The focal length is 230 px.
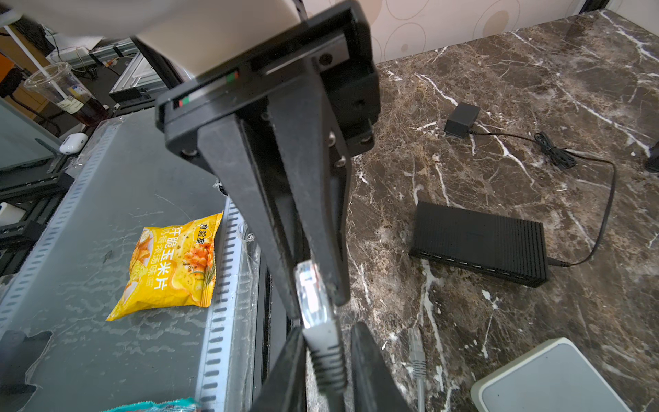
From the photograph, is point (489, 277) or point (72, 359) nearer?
point (489, 277)

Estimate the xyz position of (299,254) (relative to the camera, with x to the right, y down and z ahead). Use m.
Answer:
(-0.014, 0.022, 0.105)

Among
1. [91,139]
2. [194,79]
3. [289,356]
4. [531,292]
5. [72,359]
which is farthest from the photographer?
[91,139]

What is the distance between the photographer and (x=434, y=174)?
36.2 cm

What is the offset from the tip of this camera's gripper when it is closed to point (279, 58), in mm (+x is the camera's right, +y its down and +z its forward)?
(-20, -106, 0)

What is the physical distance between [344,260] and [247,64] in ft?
0.282

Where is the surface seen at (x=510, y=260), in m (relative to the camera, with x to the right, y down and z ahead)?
(0.202, 0.059, 0.257)

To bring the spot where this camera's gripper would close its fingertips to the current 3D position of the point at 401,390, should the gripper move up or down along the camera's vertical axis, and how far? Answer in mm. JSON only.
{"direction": "down", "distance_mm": 128}

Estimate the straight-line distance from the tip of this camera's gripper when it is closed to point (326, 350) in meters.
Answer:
0.011

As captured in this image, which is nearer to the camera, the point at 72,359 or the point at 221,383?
the point at 221,383

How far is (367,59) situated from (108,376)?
17.05 inches

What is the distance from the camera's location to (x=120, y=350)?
0.300 meters

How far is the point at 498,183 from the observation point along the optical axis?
1.102 ft

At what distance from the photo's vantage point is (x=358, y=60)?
103 millimetres

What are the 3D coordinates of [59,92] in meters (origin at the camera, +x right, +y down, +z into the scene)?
(-0.659, -0.253, 0.561)

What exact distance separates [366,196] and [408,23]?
1.485 feet

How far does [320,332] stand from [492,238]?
27.3cm

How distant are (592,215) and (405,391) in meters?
0.310

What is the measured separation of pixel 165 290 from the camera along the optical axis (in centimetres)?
29.5

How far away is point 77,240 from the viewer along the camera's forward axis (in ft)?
1.350

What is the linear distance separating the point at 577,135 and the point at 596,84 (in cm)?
13.3

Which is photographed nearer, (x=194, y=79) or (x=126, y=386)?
(x=194, y=79)

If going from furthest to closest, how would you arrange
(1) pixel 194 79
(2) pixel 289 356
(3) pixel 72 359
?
1. (3) pixel 72 359
2. (1) pixel 194 79
3. (2) pixel 289 356

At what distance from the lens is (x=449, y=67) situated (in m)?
0.491

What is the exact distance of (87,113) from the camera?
0.600 metres

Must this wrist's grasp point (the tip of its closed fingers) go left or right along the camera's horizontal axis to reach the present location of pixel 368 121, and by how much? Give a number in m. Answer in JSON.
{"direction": "right", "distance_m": 0.023}

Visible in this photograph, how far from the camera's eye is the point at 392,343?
25.8cm
